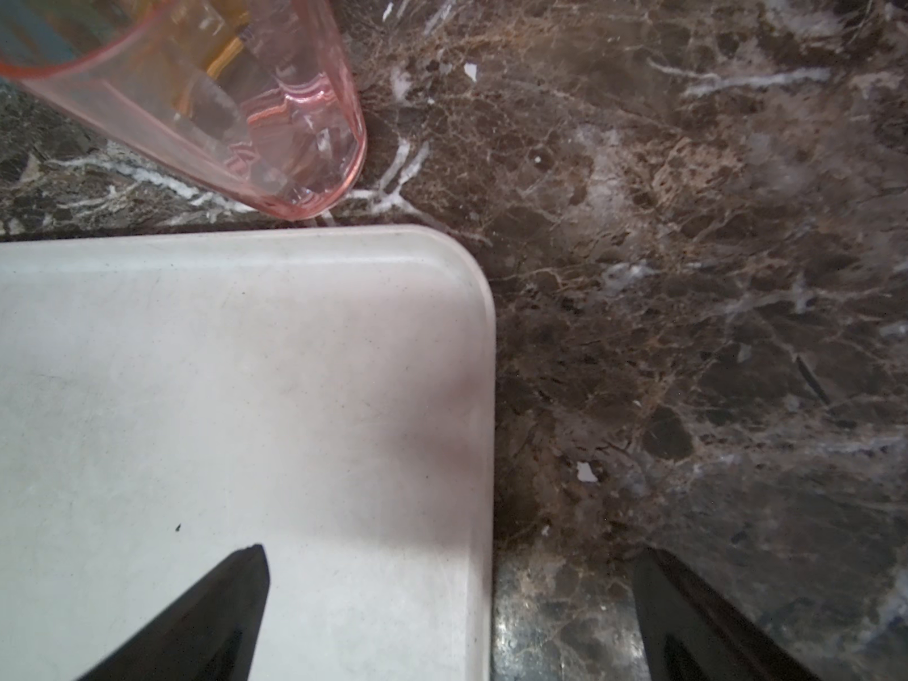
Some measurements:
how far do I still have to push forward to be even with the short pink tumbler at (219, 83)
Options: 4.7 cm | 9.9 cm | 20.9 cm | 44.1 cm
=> 4.7 cm
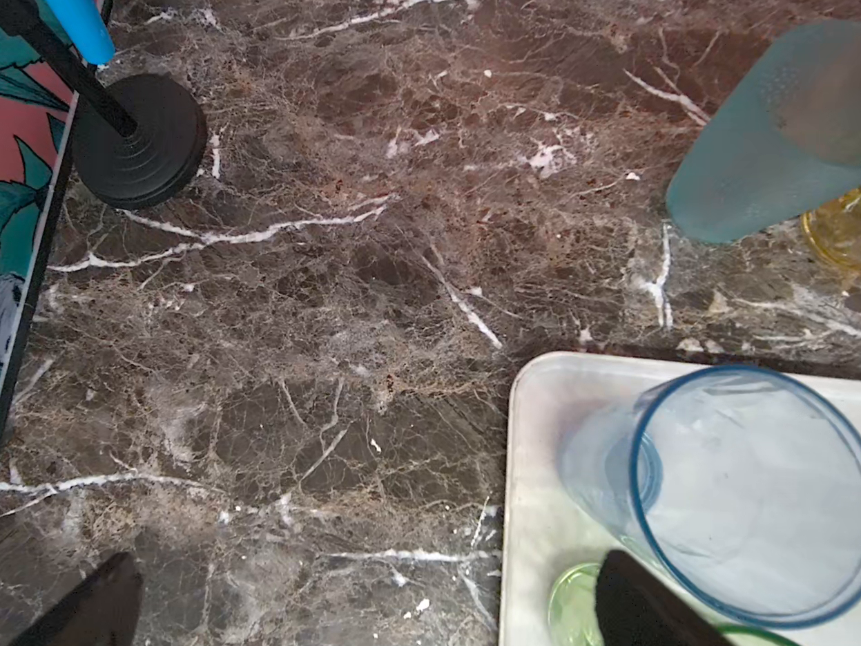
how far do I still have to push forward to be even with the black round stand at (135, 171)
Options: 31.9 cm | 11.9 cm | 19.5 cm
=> 31.9 cm
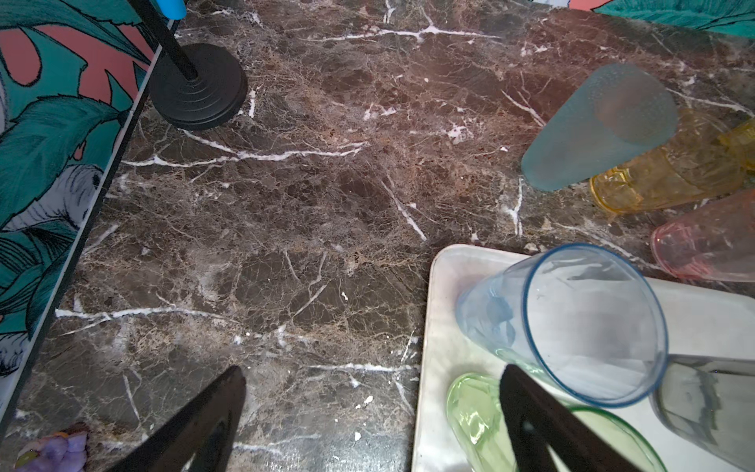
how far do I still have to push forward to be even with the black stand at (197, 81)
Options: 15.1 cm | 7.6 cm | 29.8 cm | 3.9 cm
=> 29.8 cm
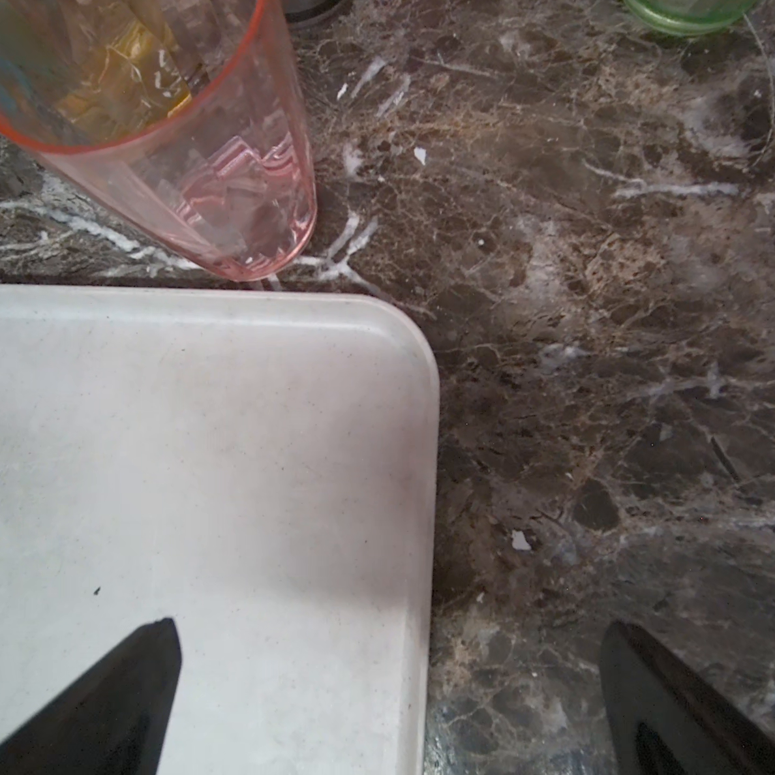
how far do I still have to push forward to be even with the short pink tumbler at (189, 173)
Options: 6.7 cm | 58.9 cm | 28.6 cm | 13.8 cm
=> 6.7 cm
